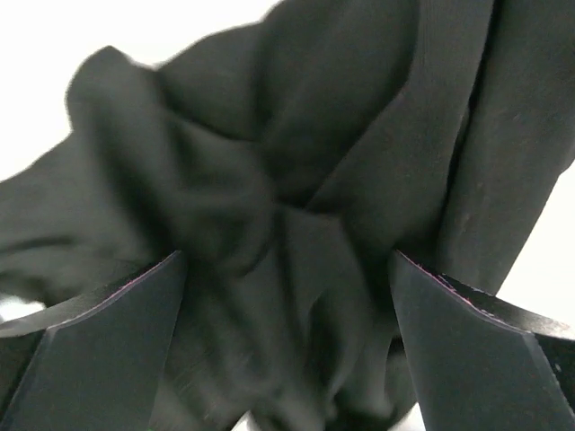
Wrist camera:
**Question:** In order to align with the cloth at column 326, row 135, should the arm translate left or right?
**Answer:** right

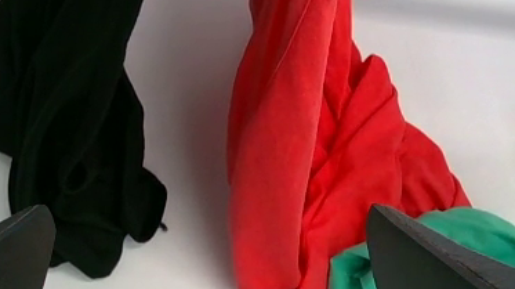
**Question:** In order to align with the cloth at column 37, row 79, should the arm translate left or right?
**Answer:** left

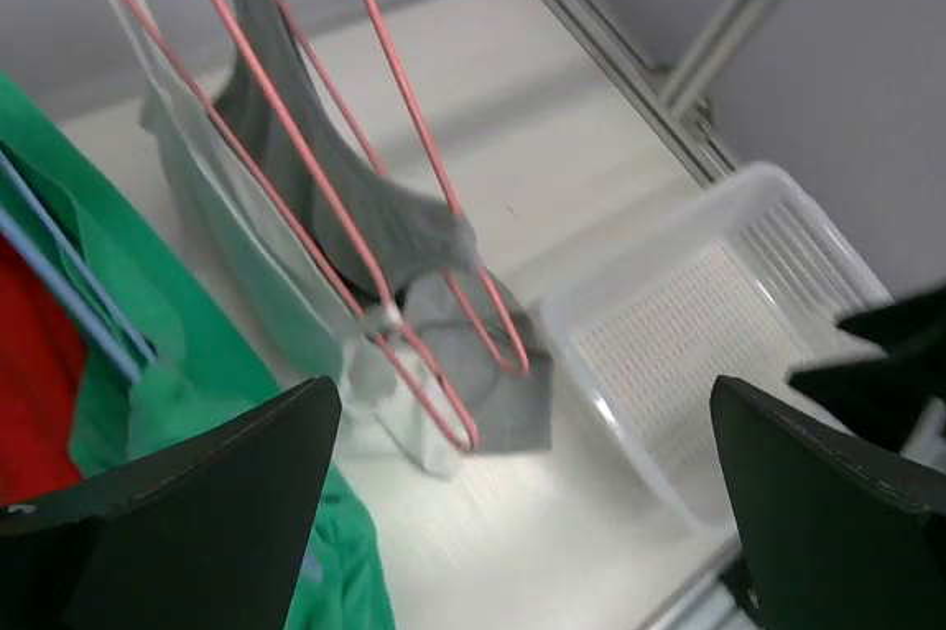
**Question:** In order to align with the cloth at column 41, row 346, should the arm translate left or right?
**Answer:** left

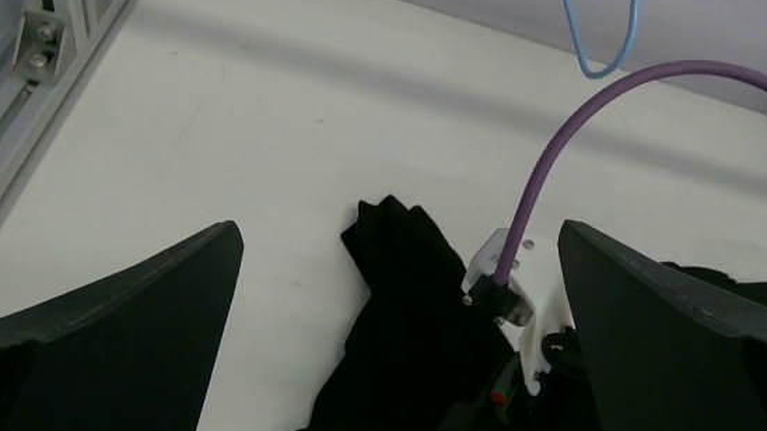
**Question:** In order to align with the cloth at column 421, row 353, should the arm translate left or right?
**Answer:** right

